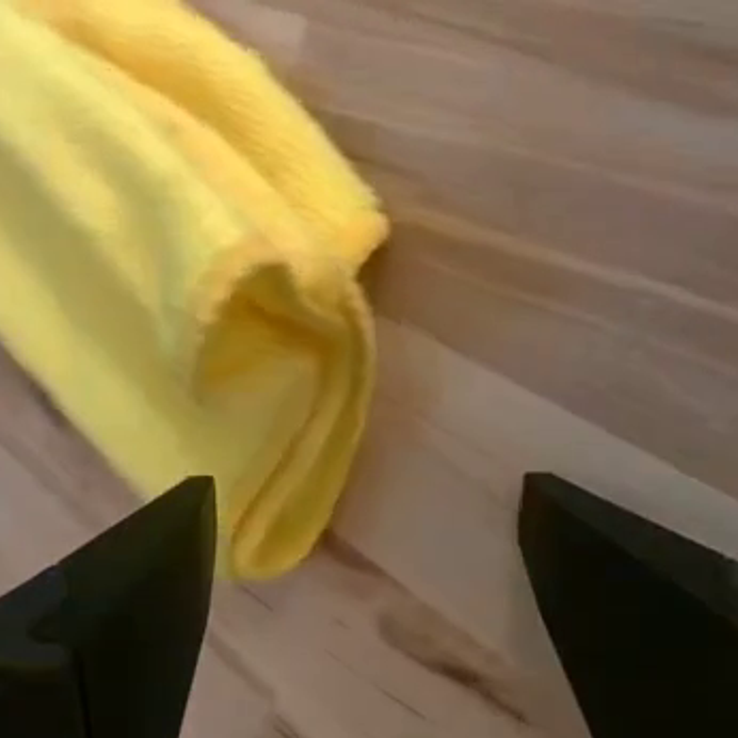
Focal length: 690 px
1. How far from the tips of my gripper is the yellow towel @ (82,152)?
Roughly 8.5 cm.
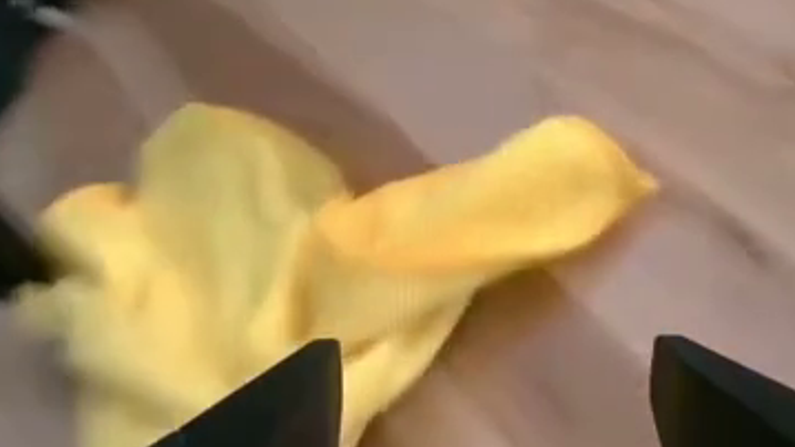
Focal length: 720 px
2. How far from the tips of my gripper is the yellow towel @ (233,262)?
Roughly 19.3 cm.
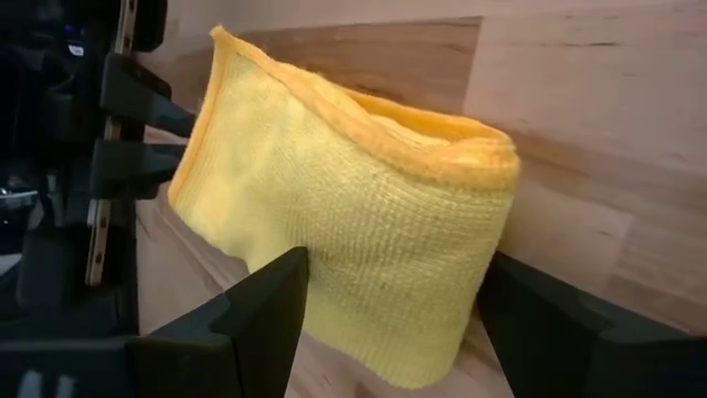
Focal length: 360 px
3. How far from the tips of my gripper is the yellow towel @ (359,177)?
Roughly 3.1 cm.
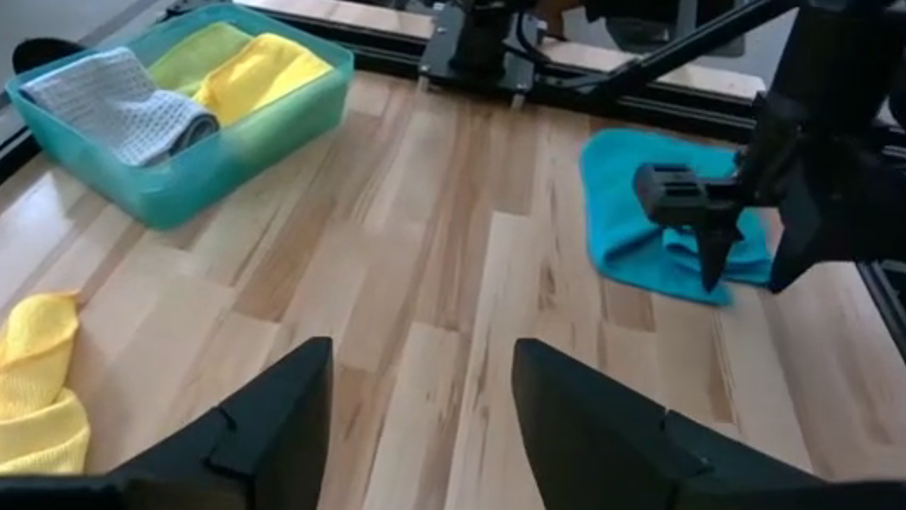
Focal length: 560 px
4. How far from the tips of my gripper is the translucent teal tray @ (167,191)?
Roughly 37.0 cm.
